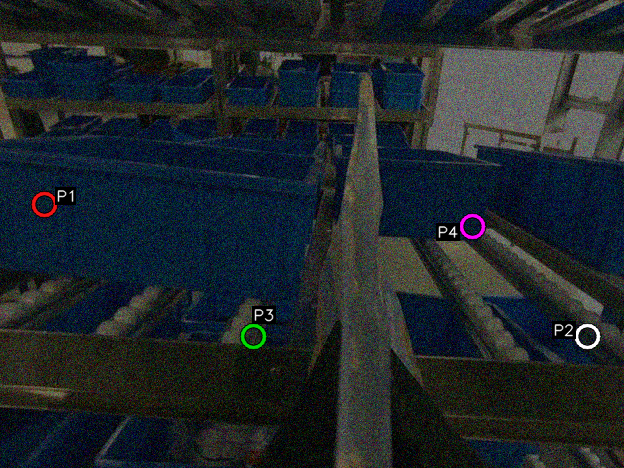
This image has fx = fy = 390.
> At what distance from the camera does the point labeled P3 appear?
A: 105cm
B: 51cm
B
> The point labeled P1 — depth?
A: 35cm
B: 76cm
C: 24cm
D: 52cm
D
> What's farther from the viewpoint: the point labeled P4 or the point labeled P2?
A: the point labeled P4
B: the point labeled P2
A
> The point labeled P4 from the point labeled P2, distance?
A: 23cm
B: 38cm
B
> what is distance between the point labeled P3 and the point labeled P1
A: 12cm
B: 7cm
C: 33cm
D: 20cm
C
